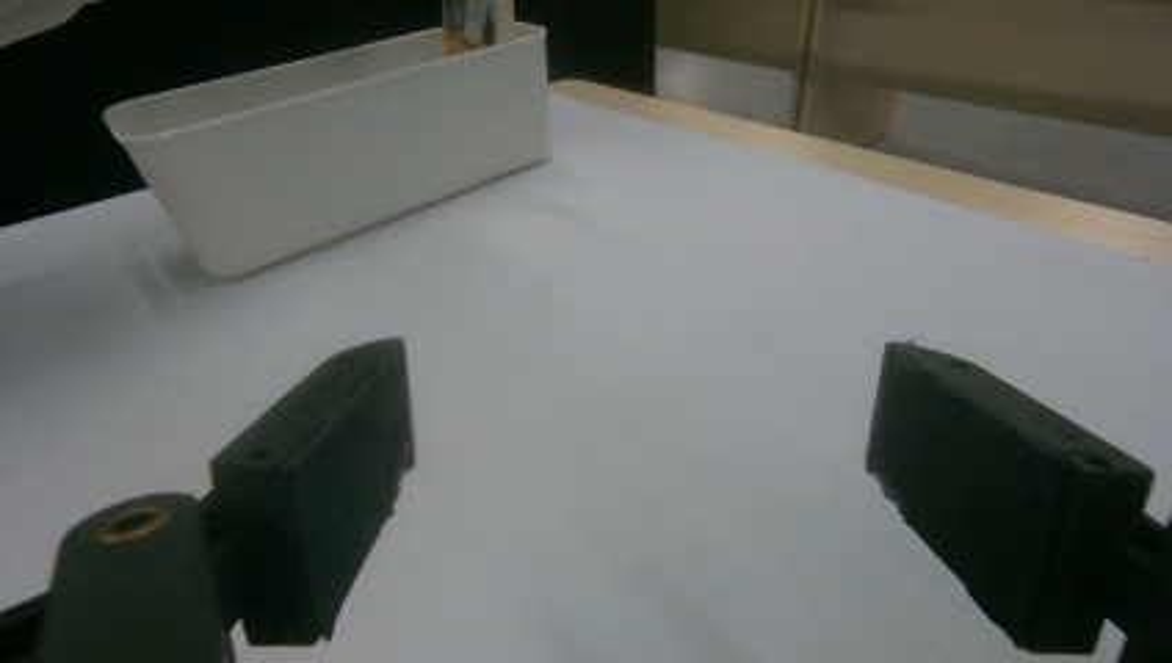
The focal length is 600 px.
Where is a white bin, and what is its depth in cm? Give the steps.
Location: (286, 153)
Edge pixels: (155, 194), (545, 102)
Apparent size = sqrt((545 - 155)^2 + (194 - 102)^2) = 401 px
Physical size ≈ 25.6 cm
Depth = focal length * physical size / apparent size = 600 * 25.6 / 401 = 38.3 cm
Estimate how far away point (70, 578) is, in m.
0.05
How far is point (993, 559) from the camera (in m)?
0.07
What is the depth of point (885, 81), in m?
1.56
